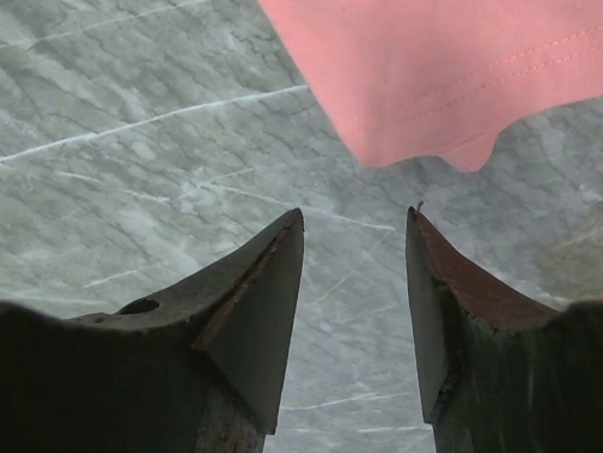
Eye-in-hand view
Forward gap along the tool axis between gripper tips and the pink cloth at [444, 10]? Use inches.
2.0 inches
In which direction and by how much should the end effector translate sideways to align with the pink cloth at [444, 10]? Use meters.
0.028 meters to the right
